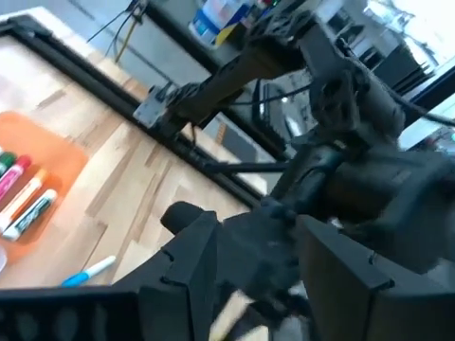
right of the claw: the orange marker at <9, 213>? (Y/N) N
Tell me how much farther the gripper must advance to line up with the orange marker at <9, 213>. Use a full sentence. Only counting the approach direction, the orange marker at <9, 213> is forward of the fingertip plane by 25.2 cm.
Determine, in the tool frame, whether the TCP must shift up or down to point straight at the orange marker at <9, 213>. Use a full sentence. In the tool frame, the vertical direction toward the orange marker at <9, 213> is down.
